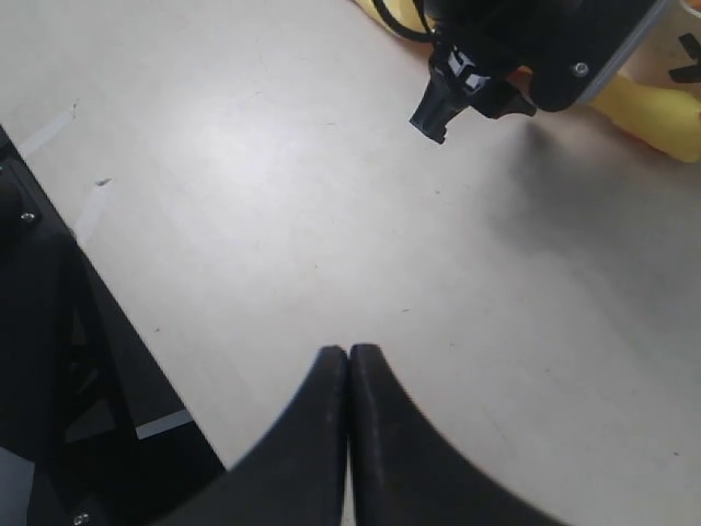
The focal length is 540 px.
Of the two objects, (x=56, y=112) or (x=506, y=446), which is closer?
(x=506, y=446)

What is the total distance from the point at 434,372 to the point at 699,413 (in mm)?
155

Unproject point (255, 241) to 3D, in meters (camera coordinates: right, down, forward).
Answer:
(-0.075, 0.001, 0.435)

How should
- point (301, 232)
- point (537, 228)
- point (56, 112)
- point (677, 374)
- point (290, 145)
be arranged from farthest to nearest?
1. point (56, 112)
2. point (290, 145)
3. point (301, 232)
4. point (537, 228)
5. point (677, 374)

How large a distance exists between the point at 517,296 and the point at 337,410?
12.01 inches

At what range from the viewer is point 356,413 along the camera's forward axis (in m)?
0.091

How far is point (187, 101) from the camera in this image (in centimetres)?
51.0

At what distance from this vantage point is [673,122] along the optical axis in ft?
1.112

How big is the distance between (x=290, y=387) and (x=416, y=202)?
166 millimetres

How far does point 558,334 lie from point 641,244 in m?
0.083

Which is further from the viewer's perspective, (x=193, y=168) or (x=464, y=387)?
(x=193, y=168)

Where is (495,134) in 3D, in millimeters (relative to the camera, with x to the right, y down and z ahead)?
(114, -83, 421)

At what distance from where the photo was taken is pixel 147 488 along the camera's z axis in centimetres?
55.4

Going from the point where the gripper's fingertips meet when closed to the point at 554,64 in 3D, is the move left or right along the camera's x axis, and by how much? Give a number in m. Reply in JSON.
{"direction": "right", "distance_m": 0.093}

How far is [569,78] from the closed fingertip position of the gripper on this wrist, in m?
0.191

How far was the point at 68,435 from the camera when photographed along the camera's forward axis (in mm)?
532

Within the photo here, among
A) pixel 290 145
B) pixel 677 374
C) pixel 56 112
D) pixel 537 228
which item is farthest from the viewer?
pixel 56 112

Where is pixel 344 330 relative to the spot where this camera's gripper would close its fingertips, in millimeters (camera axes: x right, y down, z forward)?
(-3, 33, 270)

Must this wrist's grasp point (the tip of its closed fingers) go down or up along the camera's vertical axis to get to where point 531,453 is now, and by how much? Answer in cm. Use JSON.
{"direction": "down", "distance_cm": 9.8}

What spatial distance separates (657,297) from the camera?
0.349 meters

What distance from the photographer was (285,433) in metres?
0.081

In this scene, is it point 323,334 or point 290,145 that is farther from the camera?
point 290,145

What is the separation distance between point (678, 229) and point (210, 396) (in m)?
0.343

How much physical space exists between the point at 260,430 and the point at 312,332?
0.076 metres

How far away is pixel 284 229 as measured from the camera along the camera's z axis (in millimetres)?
433

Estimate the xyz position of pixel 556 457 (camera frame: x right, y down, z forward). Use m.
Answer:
(0.126, 0.131, 0.329)

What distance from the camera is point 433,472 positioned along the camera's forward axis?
6.9cm
